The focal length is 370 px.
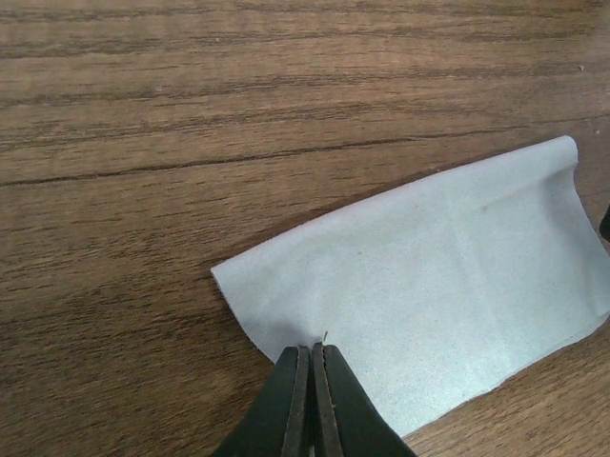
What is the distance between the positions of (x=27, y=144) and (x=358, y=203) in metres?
0.086

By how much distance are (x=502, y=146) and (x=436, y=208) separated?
0.041m

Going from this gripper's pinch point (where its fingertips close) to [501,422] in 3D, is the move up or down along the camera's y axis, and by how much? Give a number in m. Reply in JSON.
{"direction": "down", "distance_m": 0.025}

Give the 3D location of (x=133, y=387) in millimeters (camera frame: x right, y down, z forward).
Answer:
(-41, 37, 87)

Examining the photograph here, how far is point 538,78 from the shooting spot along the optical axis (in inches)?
5.68

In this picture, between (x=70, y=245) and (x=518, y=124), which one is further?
(x=518, y=124)

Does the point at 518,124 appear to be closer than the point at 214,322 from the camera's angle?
No

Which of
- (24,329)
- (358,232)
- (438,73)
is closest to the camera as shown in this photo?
(24,329)

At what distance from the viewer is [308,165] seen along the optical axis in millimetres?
109

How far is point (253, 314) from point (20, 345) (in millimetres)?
52

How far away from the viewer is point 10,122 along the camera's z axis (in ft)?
0.286

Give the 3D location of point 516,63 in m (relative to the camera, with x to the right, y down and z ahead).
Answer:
(0.080, -0.065, 0.142)

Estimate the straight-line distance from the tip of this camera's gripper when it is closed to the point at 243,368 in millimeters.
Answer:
17

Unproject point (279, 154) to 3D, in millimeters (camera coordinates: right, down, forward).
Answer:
(-8, -22, 107)

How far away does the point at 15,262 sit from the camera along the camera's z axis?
8.3 cm

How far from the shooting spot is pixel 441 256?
116 mm

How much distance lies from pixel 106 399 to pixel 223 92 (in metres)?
0.083

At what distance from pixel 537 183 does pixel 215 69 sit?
116 millimetres

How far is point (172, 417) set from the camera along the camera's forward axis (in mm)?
89

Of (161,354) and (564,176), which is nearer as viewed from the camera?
(161,354)

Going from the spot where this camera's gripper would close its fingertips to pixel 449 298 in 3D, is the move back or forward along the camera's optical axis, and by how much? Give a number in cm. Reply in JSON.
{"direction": "forward", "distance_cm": 2.1}

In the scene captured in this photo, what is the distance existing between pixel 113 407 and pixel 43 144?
0.064m

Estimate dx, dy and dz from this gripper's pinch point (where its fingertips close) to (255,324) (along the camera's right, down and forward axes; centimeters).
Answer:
(-1.4, -1.1, 0.2)

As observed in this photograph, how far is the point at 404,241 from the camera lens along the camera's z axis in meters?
0.113

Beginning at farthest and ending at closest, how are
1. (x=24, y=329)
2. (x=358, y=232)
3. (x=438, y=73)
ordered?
(x=438, y=73) → (x=358, y=232) → (x=24, y=329)

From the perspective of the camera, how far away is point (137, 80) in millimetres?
98

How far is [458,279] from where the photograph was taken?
0.118m
